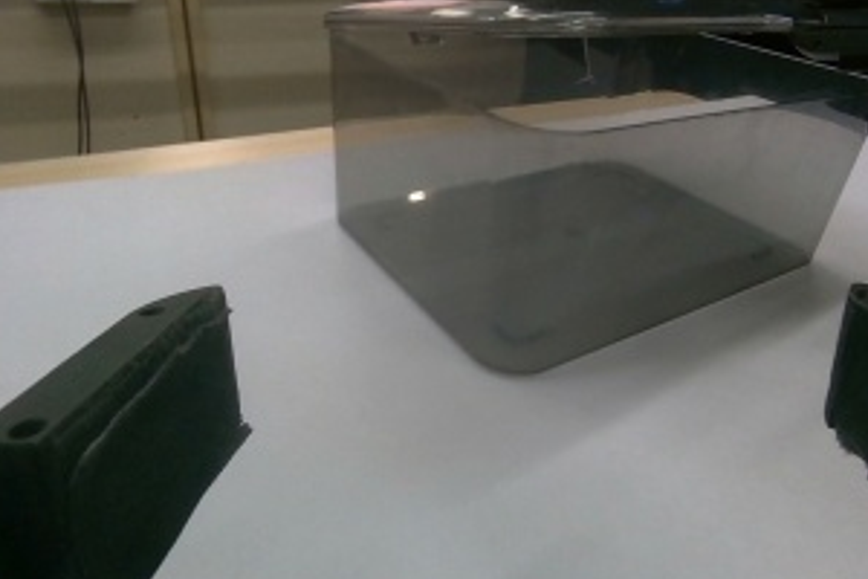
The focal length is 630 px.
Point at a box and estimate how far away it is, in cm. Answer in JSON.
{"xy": [577, 212], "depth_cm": 21.0}
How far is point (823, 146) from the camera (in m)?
0.284
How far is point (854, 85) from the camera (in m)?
0.284
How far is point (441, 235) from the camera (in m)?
0.247
